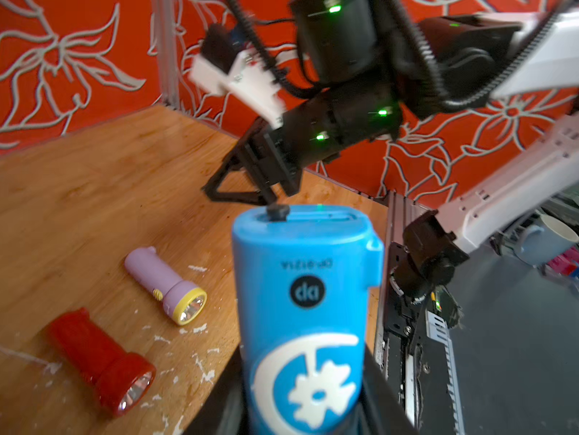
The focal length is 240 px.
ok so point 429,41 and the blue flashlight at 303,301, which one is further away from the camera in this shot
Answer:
Point 429,41 is the more distant one.
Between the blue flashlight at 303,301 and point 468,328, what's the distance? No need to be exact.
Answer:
About 51 cm apart.
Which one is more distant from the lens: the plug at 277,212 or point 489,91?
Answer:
That would be point 489,91.
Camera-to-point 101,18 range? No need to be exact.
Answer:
The camera is 53 cm from point 101,18.
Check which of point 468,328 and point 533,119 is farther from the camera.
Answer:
I think point 533,119.
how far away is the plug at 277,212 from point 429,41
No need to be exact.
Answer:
Straight line: 20 cm.
